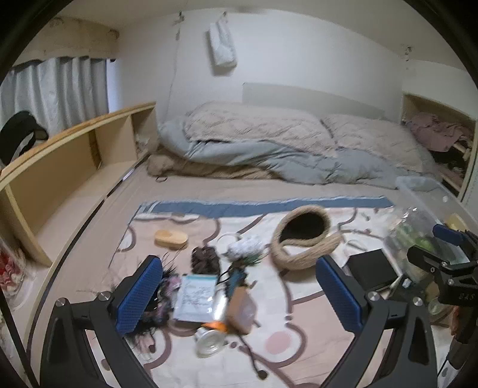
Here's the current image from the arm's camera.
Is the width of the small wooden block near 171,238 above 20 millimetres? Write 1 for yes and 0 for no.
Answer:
1
